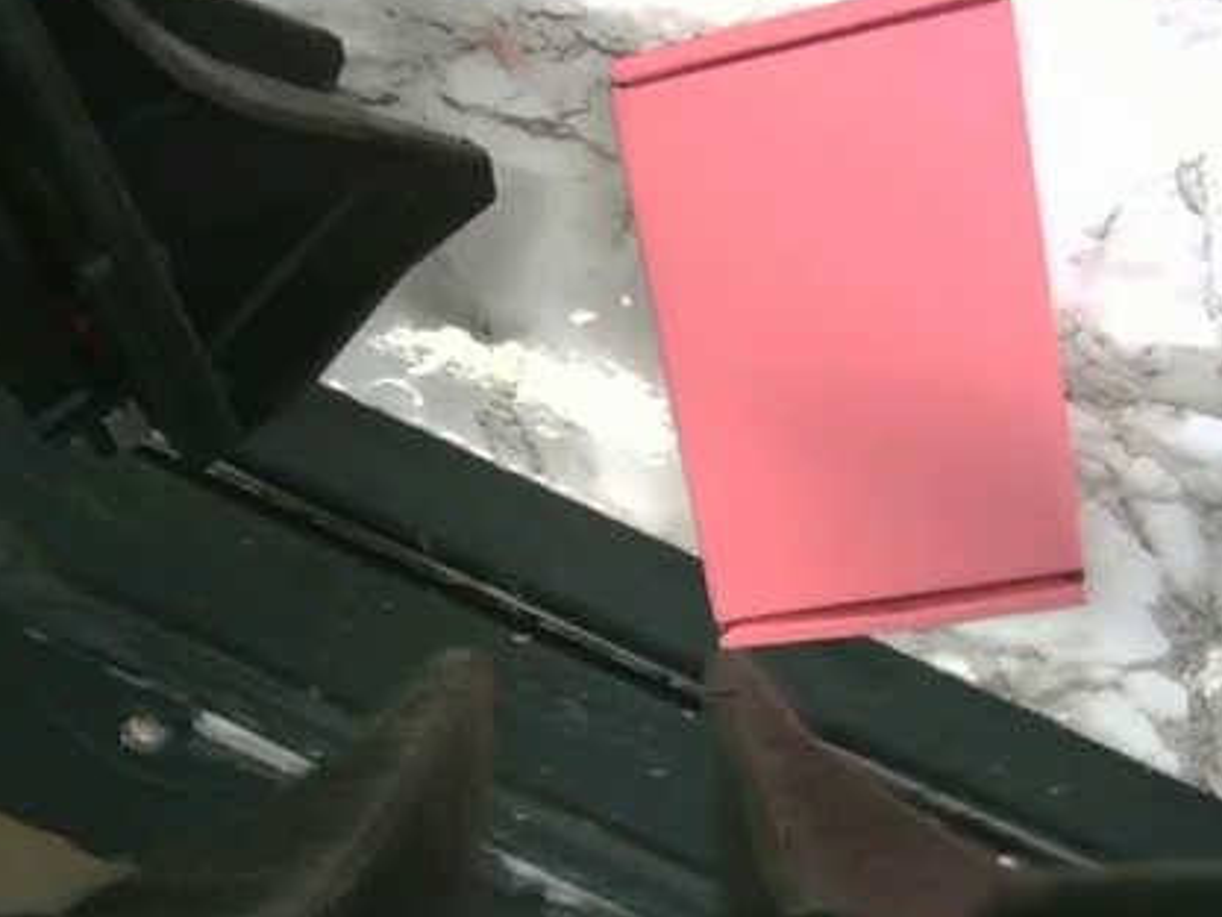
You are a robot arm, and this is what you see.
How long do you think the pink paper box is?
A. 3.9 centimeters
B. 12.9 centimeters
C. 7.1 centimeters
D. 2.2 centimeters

B

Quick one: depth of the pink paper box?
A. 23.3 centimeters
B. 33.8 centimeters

A

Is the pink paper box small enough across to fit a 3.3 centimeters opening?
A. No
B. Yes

A

